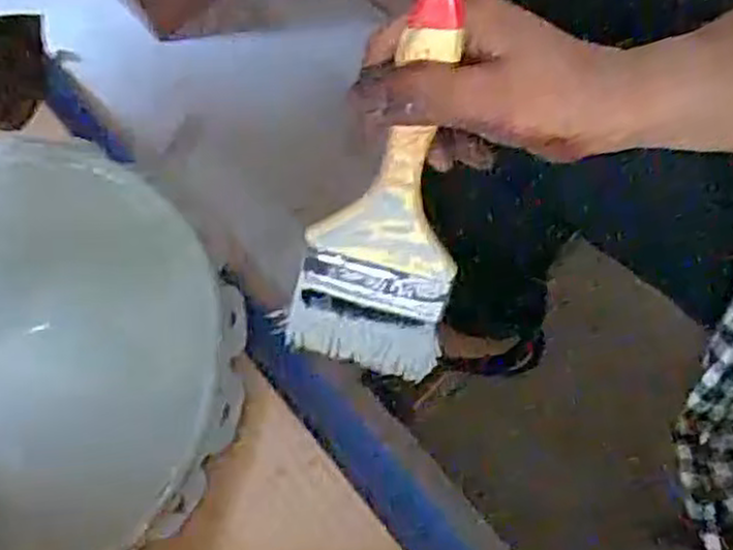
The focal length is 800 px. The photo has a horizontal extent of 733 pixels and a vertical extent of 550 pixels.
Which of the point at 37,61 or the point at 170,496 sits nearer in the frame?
the point at 170,496

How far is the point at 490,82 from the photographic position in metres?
0.31

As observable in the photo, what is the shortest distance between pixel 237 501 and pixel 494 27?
31.0cm

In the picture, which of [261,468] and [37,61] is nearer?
[261,468]

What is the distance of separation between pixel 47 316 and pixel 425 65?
0.32 m

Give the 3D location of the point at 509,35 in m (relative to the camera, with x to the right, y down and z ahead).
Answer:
(0.057, -0.096, 0.314)

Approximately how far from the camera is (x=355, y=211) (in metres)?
0.36

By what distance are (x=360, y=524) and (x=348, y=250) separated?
194 millimetres

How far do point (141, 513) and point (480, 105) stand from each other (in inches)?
12.26

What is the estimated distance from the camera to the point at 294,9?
980 mm

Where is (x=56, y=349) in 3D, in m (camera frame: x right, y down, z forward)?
(-0.195, 0.047, 0.505)

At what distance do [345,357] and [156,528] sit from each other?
0.16m

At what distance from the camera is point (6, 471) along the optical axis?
18.60 inches

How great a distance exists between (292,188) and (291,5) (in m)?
0.24

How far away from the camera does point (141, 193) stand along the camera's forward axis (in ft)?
1.71

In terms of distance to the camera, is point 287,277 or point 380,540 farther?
point 287,277

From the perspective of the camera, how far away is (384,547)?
0.48 m

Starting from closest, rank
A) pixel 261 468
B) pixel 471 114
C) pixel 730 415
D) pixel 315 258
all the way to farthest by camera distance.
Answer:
pixel 471 114, pixel 315 258, pixel 730 415, pixel 261 468

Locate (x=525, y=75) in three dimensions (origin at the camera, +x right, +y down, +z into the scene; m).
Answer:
(0.063, -0.078, 0.310)

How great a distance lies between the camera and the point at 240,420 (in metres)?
0.49

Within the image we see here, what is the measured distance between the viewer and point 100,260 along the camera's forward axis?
516 millimetres

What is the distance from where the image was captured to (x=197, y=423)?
0.48 meters

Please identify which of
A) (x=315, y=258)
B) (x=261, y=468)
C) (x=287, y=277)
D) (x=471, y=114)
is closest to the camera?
(x=471, y=114)
